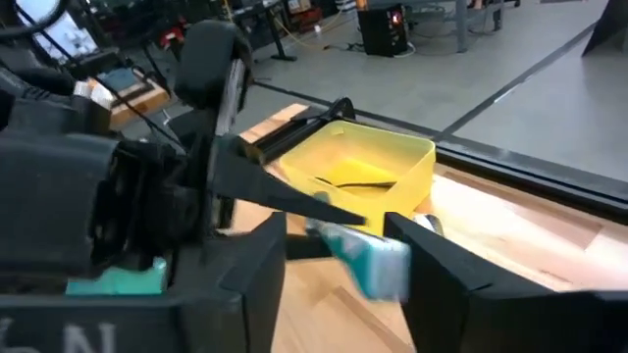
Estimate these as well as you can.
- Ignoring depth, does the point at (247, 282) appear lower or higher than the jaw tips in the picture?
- The point at (247, 282) is lower in the picture.
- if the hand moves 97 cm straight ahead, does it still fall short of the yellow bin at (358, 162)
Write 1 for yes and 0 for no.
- 0
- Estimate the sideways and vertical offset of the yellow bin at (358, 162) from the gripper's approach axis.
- Move the gripper 6.3 cm to the right and 10.6 cm down.
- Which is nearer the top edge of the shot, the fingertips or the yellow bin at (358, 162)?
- The yellow bin at (358, 162) is nearer the top of the shot than the fingertips.
